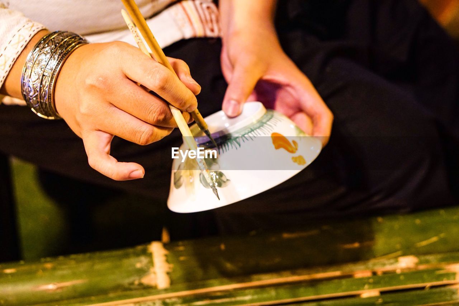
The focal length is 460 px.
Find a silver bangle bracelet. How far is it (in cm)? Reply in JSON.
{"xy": [47, 70], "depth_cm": 35.3}
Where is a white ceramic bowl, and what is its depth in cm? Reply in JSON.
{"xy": [242, 158], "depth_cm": 35.7}
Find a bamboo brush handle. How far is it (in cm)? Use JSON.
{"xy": [173, 109], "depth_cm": 32.9}
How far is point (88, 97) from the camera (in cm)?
33.5
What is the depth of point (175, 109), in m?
0.33
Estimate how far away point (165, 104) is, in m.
0.33
